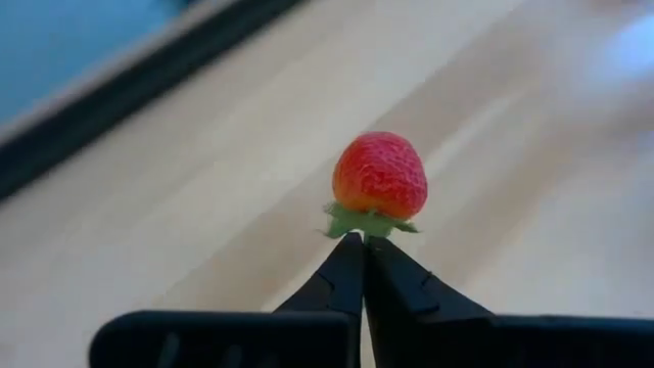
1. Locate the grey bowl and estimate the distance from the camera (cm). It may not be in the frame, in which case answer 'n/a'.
n/a
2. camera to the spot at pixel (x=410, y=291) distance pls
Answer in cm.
6.5 cm
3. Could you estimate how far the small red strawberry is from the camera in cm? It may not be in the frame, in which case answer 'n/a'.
10.6 cm
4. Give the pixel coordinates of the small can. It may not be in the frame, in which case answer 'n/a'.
n/a
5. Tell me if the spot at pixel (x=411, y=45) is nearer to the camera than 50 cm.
Yep
